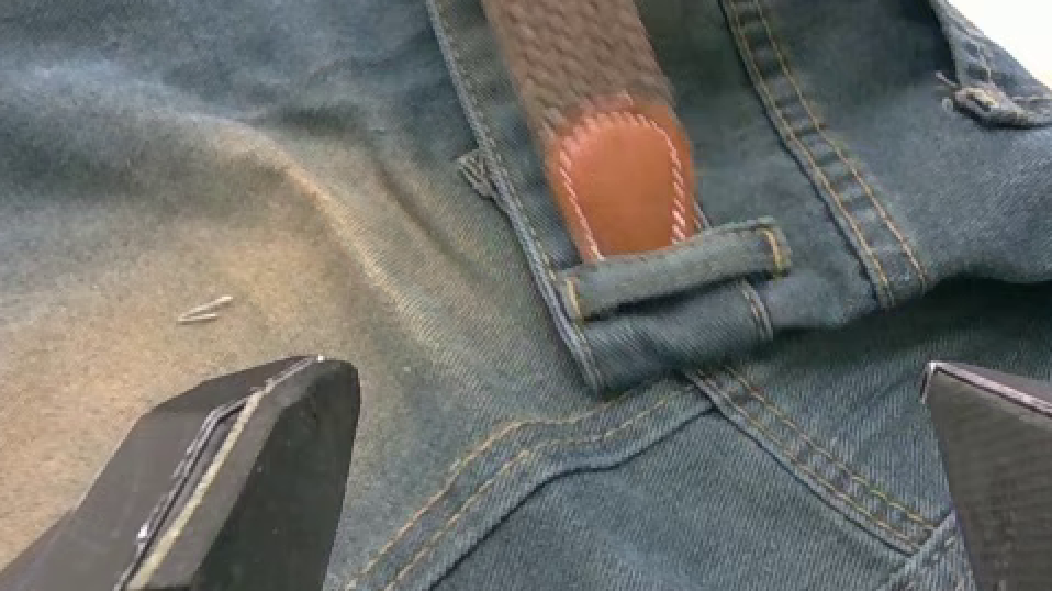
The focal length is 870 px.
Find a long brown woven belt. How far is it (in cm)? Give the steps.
Pixel: (594, 93)
Opposite edges: (502, 51), (631, 2)
Apparent span = sqrt((631 - 502)^2 + (51 - 2)^2) = 138 px
Actual span: about 3.3 cm
Depth = focal length * actual span / apparent span = 870 * 3.3 / 138 = 20.8 cm
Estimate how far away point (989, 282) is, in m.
0.21
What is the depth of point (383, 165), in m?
0.22
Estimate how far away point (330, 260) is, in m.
0.20
